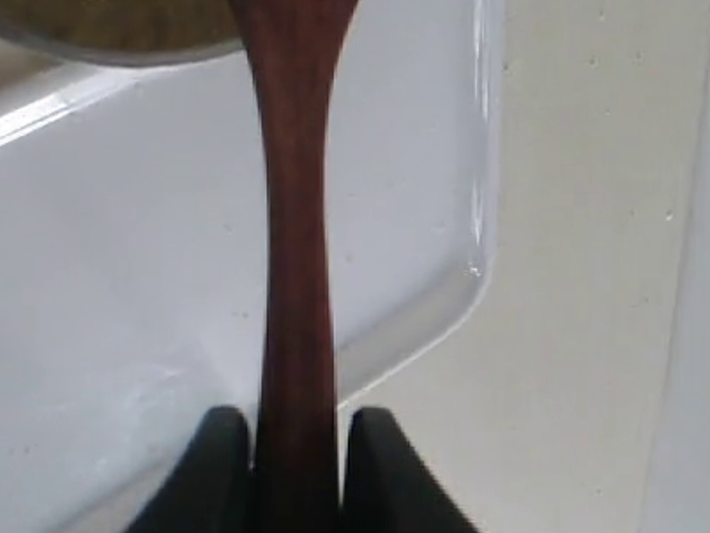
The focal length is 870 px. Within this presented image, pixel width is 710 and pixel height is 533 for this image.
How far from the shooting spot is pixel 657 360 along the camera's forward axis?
0.599 meters

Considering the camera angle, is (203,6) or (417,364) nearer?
(203,6)

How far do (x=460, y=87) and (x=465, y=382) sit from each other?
0.587ft

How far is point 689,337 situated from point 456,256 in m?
0.264

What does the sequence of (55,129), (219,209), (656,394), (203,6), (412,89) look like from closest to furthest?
1. (203,6)
2. (55,129)
3. (219,209)
4. (412,89)
5. (656,394)

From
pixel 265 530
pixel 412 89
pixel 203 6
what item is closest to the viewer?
pixel 265 530

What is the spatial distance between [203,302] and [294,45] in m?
0.194

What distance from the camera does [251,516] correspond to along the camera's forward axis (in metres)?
0.100

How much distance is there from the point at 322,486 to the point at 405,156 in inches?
9.10

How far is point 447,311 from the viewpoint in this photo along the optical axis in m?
0.390

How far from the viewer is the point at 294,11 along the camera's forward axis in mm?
113

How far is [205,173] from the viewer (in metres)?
0.268

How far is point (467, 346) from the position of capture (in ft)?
1.414

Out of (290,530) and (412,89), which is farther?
(412,89)

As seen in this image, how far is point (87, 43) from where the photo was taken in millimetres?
154

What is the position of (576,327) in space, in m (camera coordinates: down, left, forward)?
(0.034, -0.123, 0.495)

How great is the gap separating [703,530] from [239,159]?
0.576m

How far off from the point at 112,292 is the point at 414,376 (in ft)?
0.605

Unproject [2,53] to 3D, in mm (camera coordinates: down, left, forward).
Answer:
(-52, 87, 209)

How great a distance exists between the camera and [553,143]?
1.258ft

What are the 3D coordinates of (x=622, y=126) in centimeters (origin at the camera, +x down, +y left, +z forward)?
(-6.5, -12.4, 41.2)

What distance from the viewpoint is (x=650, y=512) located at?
2.475 feet

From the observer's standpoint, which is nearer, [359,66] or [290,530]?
[290,530]
